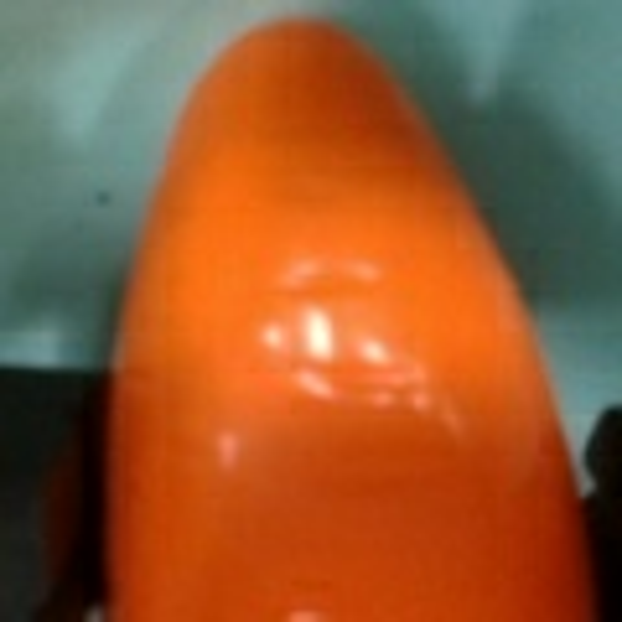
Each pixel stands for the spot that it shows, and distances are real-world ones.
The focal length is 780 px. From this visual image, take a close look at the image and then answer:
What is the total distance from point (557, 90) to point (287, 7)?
2.4 cm

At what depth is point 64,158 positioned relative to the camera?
2.47 inches

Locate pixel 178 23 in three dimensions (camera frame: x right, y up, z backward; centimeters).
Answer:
(-1.2, 2.4, -6.0)

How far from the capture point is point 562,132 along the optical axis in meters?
0.069

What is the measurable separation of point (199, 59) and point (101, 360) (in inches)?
1.08

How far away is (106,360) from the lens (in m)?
0.070

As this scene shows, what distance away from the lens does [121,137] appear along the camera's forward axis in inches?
2.48

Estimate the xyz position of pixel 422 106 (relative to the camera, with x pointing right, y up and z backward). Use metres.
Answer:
(0.007, 0.019, -0.066)

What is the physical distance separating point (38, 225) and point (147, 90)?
0.046 feet

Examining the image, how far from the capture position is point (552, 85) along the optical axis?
67 mm

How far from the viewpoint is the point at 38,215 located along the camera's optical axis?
64 mm

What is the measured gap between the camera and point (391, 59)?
65 millimetres

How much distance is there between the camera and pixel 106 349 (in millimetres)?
70

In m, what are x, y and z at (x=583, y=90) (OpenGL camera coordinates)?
(0.021, 0.021, -0.067)

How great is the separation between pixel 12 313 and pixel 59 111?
1.7 cm

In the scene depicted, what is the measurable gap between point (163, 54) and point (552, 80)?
0.032 meters

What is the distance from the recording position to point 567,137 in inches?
2.71
